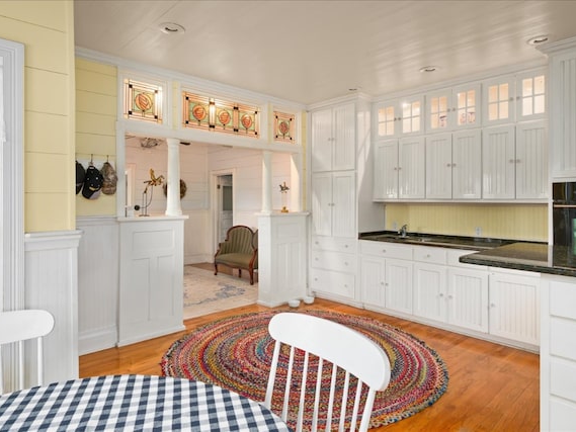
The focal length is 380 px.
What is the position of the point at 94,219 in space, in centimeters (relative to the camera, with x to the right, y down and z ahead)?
(-174, 3, 339)

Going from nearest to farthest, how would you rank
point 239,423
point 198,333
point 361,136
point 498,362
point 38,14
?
point 239,423 → point 38,14 → point 498,362 → point 198,333 → point 361,136

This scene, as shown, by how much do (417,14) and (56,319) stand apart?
9.94 feet

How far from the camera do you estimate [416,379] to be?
2.89 meters

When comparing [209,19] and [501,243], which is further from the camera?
[501,243]

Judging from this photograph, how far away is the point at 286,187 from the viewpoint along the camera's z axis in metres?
6.07

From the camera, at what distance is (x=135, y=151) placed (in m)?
7.22

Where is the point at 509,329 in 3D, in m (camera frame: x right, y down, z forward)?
(2.05, 1.05, 3.55)

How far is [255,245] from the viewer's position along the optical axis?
648 cm

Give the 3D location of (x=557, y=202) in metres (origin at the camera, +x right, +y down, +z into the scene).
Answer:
(2.25, -0.11, 3.22)

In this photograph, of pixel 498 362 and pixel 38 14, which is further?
pixel 498 362

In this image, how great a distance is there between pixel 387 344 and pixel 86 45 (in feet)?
12.3

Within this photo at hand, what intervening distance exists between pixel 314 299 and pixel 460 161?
8.27ft

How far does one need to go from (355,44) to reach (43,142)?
2482 mm

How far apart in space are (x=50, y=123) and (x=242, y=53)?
6.20ft

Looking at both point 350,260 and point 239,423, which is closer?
point 239,423

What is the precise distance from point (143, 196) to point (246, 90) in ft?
12.4

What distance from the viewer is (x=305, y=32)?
2999 millimetres

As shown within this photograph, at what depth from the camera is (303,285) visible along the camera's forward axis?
530 centimetres

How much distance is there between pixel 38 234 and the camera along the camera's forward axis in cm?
195

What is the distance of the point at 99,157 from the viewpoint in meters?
3.42

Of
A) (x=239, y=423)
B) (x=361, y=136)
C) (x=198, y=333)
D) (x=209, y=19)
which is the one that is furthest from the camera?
(x=361, y=136)

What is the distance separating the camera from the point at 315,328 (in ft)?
4.62
